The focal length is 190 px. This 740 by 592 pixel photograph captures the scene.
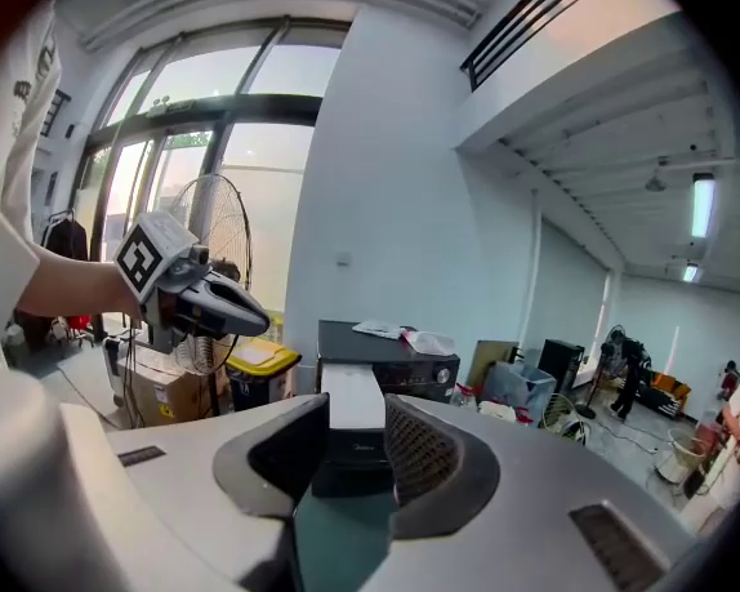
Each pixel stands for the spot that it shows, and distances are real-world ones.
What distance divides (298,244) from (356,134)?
3.165 feet

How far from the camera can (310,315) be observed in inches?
53.86

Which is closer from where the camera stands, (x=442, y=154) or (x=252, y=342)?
(x=252, y=342)

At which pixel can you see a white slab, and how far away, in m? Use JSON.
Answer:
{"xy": [353, 394], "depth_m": 0.523}

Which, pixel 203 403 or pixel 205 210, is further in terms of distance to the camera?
pixel 205 210

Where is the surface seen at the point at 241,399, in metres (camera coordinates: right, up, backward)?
(-0.846, -0.683, -1.049)

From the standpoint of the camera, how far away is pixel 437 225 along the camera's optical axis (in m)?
1.492

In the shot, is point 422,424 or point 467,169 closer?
point 422,424

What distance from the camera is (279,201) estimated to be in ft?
4.978

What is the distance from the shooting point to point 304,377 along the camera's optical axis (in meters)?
1.273

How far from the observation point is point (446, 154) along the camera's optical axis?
1.431 m

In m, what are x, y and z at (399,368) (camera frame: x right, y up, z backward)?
(0.110, -0.268, -0.698)

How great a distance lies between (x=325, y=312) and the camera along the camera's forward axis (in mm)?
1395

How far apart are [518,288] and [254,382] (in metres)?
2.455

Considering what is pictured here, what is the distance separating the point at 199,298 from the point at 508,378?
2.136m

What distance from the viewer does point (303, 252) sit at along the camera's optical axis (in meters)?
1.302

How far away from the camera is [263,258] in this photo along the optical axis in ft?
5.111

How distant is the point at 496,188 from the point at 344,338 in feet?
6.444
